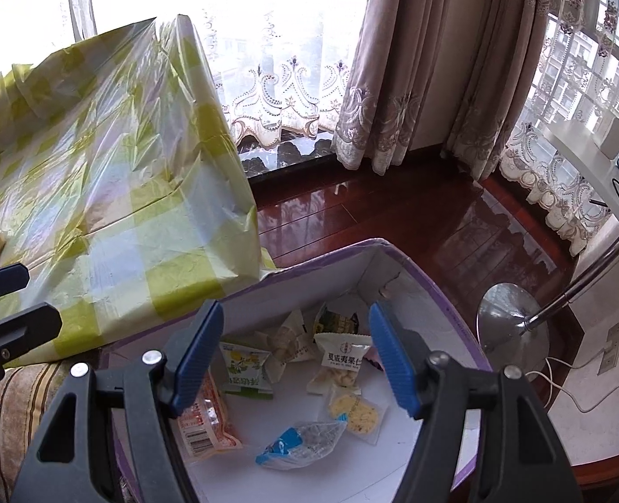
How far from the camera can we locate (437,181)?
1.36m

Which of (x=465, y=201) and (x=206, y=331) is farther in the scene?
(x=465, y=201)

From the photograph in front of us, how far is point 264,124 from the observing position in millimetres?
974

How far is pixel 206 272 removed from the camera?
8.03 inches

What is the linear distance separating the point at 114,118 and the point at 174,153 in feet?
0.65

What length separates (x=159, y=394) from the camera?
6.3 centimetres

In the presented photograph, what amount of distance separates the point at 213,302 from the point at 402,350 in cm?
7.6

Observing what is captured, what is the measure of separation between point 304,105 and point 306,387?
1057mm

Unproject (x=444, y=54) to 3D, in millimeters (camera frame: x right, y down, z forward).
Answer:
(584, -813, 807)

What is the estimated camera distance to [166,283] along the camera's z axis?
0.19 metres

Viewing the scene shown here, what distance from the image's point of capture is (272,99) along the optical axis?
0.90m

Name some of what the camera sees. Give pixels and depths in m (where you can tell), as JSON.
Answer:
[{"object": "orange packet", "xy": [206, 427], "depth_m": 0.202}, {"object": "white cable", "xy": [583, 411]}, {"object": "striped cushion", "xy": [21, 401]}]

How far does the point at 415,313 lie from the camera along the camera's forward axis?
275 millimetres

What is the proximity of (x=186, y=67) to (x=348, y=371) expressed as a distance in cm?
38.4

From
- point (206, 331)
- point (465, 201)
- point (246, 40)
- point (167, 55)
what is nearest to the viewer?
point (206, 331)

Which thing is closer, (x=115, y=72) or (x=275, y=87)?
(x=115, y=72)

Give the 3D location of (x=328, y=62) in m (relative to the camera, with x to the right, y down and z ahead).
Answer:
(0.085, -0.750, 0.887)

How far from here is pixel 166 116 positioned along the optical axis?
24.9 centimetres
